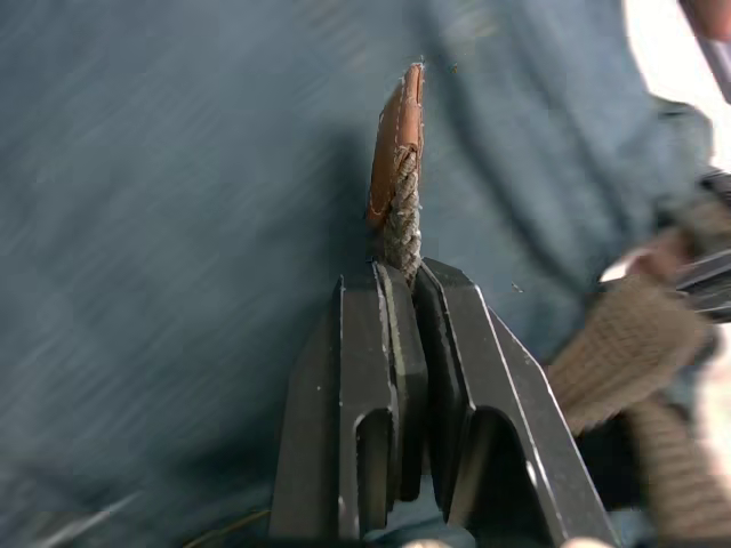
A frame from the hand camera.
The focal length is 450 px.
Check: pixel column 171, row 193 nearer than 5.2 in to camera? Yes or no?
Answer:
yes
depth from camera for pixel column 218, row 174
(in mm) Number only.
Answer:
105
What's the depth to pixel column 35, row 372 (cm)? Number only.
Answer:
7.9
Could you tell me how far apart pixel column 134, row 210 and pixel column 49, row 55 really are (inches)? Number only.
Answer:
1.4
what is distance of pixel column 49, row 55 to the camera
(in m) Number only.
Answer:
0.092
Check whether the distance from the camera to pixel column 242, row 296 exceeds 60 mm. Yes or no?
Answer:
yes
